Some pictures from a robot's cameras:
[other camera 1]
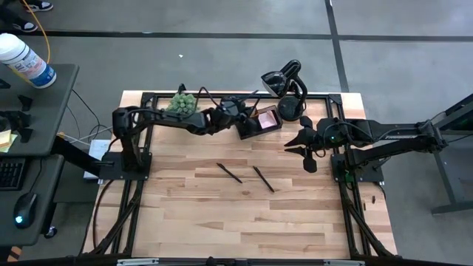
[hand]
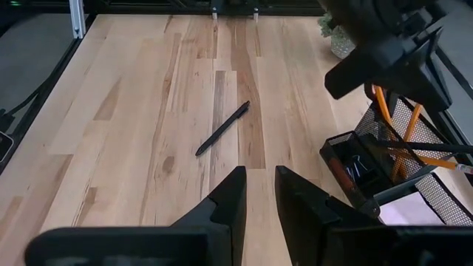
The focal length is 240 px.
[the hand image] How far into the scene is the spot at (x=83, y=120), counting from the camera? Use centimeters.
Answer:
Around 41.5 centimeters.
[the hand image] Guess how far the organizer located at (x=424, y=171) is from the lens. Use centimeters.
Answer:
Looks like 30.0 centimeters.
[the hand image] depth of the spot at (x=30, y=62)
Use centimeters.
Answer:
Looks like 49.2 centimeters.
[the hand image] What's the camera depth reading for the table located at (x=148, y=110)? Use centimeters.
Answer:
Roughly 43.2 centimeters.
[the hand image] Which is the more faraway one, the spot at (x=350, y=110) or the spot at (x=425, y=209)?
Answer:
That would be the spot at (x=350, y=110).
